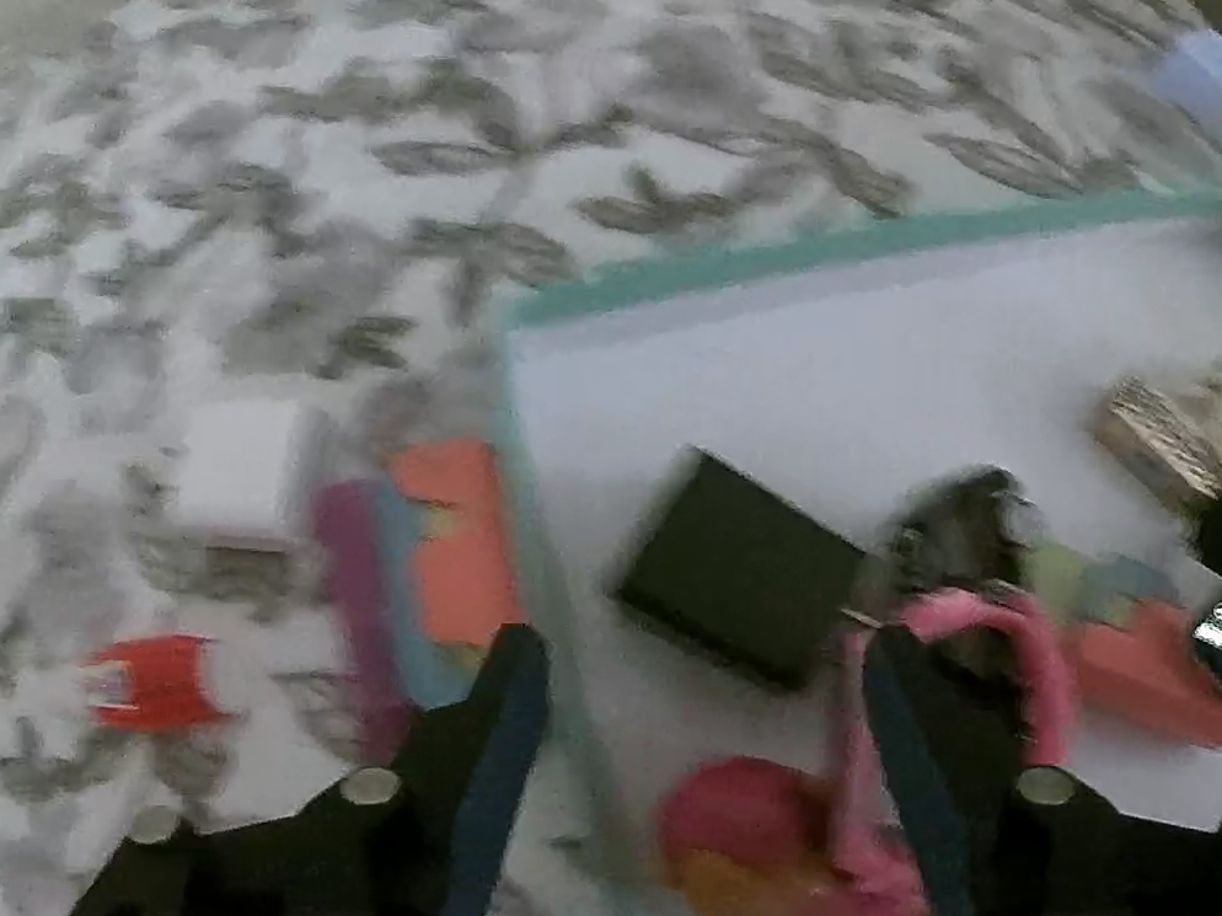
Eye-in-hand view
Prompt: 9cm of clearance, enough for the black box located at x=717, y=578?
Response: Yes

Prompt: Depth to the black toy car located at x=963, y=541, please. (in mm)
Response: 158mm

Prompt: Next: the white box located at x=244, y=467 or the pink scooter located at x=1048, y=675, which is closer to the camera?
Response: The pink scooter

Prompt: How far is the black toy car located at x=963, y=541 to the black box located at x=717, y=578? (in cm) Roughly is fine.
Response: 5cm

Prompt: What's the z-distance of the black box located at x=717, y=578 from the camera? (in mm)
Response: 165mm

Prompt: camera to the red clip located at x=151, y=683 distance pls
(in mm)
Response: 157mm

